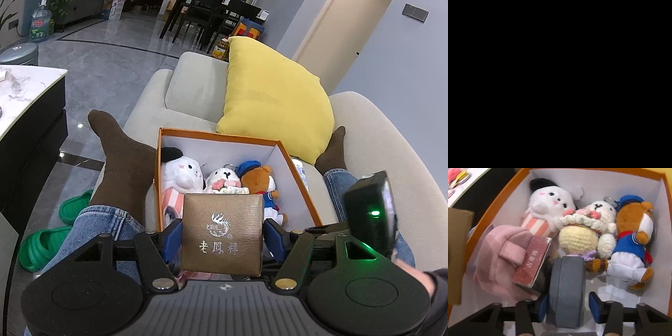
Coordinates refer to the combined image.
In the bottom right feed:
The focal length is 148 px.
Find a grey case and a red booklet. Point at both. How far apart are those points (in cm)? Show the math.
Grey case: pixel (565, 284), depth ≈ 12.9 cm
Red booklet: pixel (532, 261), depth ≈ 14.5 cm
Offset in the image plane ≈ 3.9 cm
Depth offset = 14.5 - 12.9 = 1.6 cm
Distance = √(offset in the image plane² + depth offset²) = √(3.9² + 1.6²) = 4.2 cm
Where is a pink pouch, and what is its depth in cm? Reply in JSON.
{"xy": [499, 254], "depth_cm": 12.3}
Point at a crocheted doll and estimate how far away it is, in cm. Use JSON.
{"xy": [577, 237], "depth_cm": 17.2}
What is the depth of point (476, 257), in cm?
15.2
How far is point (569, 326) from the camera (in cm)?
11.8
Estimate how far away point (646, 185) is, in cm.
16.9
